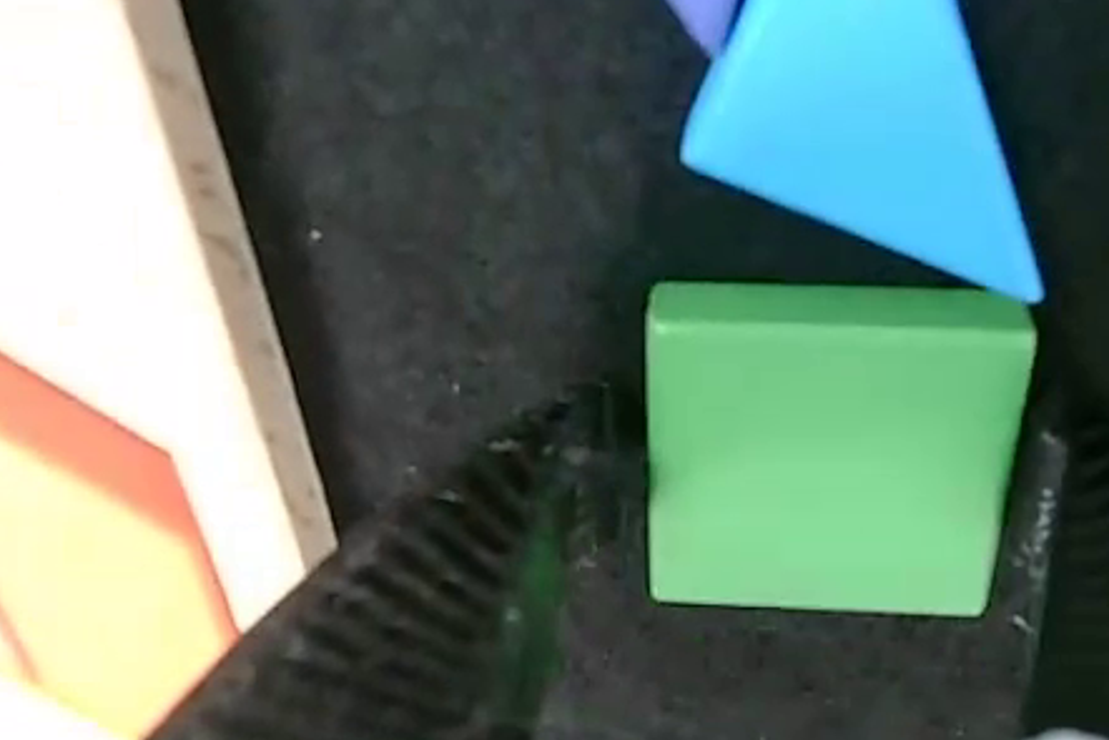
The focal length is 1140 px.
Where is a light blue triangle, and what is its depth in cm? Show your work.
Location: (861, 86)
Edges: (697, 96), (962, 16)
Apparent span = √((962 − 697)² + (96 − 16)²) = 277 px
Physical span ≈ 2.2 cm
Distance from the camera = focal length × physical span ÷ apparent span = 1140 × 2.2 ÷ 277 = 9.1 cm
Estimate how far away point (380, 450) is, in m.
0.125
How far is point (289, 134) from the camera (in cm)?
10.6
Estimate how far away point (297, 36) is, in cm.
10.1
